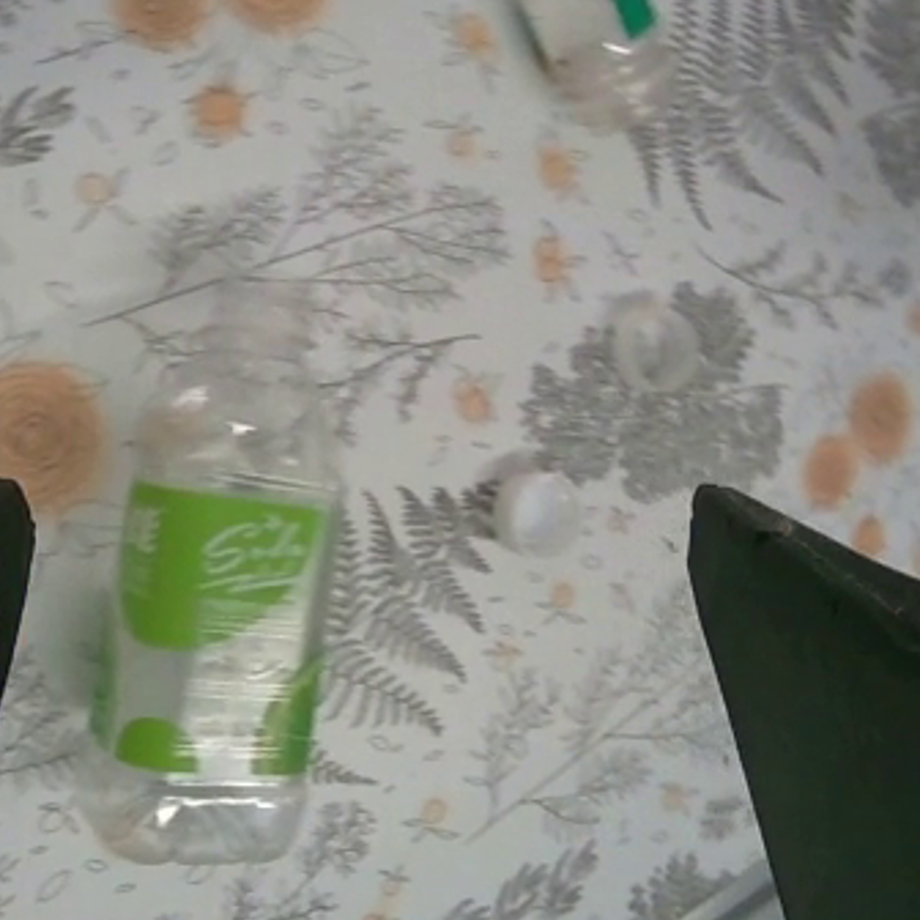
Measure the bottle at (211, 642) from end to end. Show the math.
Physical size ≈ 17.3 cm
Endpoints: (186, 863), (253, 281)
Size in pixels = sqrt((253 - 186)^2 + (863 - 281)^2) = 586 px
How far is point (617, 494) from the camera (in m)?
0.409
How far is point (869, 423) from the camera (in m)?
0.471
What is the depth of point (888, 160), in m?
0.484
